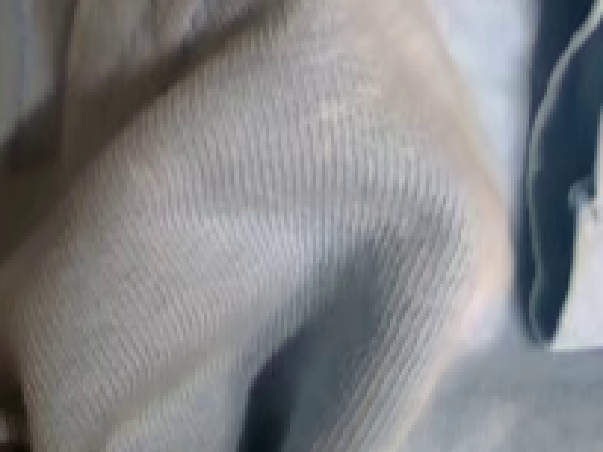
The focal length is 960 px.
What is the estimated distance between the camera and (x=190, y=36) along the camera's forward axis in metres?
0.116

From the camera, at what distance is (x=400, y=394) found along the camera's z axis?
4.89 inches

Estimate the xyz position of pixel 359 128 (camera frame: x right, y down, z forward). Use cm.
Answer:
(0.6, -1.1, 11.7)

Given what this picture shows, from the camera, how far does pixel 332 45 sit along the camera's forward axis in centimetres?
11.4

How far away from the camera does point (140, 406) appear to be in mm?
117

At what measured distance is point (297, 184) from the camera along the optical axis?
0.118 m

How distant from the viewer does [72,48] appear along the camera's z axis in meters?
0.114

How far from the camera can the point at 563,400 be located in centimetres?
15.5

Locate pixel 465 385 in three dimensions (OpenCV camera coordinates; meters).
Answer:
(0.022, 0.022, 0.147)

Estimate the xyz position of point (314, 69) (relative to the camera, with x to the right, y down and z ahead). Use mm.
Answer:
(1, -18, 114)

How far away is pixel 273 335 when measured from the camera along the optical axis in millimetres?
125

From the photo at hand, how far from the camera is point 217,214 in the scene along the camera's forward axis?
118 mm

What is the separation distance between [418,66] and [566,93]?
0.087 feet

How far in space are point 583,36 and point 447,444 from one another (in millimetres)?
59

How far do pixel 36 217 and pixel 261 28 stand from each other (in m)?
0.036

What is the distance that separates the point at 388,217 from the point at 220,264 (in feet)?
0.069

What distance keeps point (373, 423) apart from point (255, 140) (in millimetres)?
37
